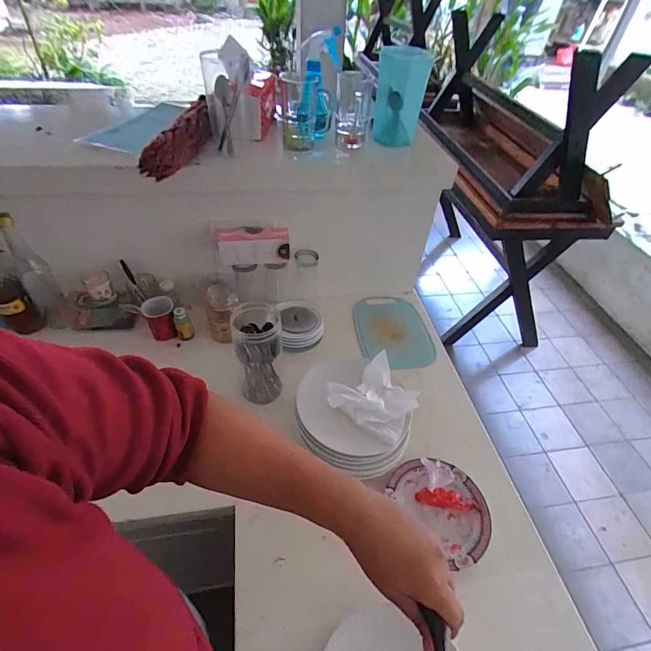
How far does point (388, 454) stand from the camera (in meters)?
0.610

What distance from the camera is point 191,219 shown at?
2.508ft

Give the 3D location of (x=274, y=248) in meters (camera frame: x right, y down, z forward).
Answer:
(-0.109, -0.164, 0.796)

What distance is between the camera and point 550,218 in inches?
53.72

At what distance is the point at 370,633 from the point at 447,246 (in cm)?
240.6

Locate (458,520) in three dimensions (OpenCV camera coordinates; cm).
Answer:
(22.2, 32.6, 62.1)

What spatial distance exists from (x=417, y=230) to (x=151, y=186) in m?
0.580

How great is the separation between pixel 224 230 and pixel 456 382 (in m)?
0.600

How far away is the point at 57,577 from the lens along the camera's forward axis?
0.613ft

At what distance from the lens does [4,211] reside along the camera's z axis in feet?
2.242

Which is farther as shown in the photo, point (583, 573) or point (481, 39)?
point (481, 39)

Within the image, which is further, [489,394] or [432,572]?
[489,394]

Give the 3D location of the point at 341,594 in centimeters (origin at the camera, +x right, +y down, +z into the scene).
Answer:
(2.4, 39.9, 55.0)

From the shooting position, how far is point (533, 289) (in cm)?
221.9

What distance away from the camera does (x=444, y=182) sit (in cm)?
80.5

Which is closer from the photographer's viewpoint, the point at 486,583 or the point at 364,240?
the point at 486,583

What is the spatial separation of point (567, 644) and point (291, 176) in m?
0.879

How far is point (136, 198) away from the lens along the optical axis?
2.315 ft

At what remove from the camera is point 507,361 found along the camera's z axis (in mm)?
1897

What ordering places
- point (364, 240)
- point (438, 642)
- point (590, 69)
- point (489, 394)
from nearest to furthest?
point (438, 642)
point (364, 240)
point (590, 69)
point (489, 394)

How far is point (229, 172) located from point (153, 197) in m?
0.152

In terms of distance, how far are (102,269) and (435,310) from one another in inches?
69.14

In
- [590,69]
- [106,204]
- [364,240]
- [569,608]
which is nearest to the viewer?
[569,608]
